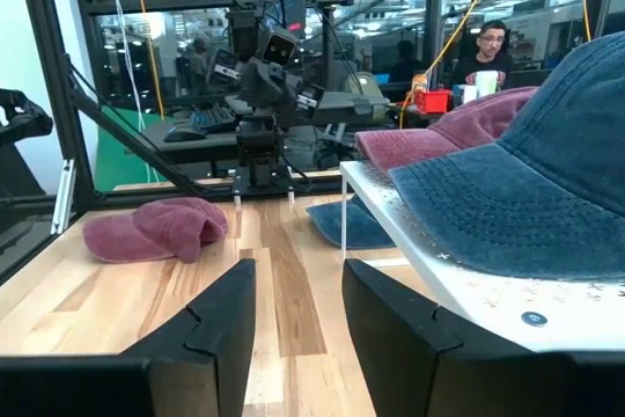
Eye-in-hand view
1. A puck slides from the rack seen at (551, 314) horizontally toward the right border of the image. Will it go over the image's central vertical line?
No.
2. If the image were wrongly displayed as its mirror image, which way would one look from the blue cap seen at (520, 202) to find the maroon hat seen at (173, 225), left or right?
Right.
3. If the photo were rotated 180 degrees, which side would the rack seen at (551, 314) end up on, left or right?
Left.
4. If the maroon hat seen at (173, 225) slides right in the image, does the sideways gap between it and the blue cap seen at (520, 202) get smaller?
Yes.
